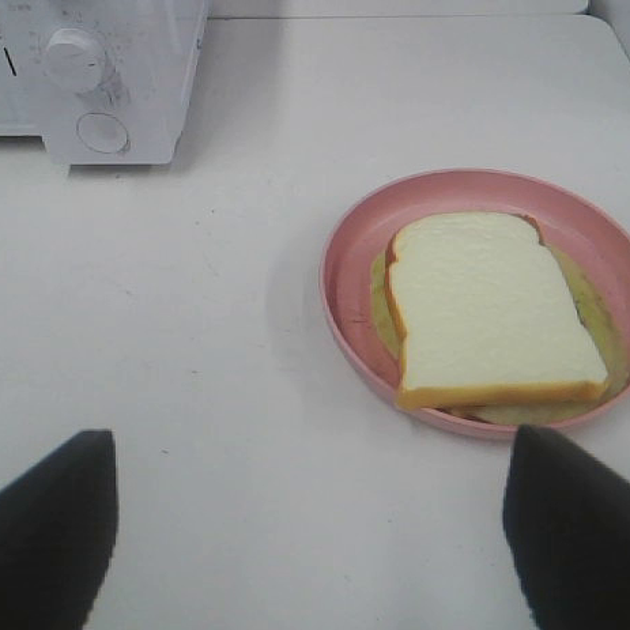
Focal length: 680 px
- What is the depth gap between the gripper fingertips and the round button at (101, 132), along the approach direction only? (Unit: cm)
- 41.1 cm
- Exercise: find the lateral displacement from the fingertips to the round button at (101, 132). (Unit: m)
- 0.144 m to the left
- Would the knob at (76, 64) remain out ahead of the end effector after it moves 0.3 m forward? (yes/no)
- yes
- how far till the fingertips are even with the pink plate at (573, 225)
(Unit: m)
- 0.347 m
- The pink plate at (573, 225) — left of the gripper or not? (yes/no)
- no
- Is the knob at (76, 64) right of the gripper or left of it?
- left
